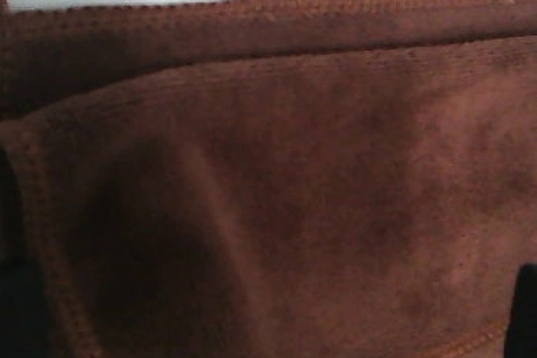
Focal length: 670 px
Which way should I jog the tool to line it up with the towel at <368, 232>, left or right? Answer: right
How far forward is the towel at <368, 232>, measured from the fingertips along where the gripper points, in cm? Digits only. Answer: 4.8
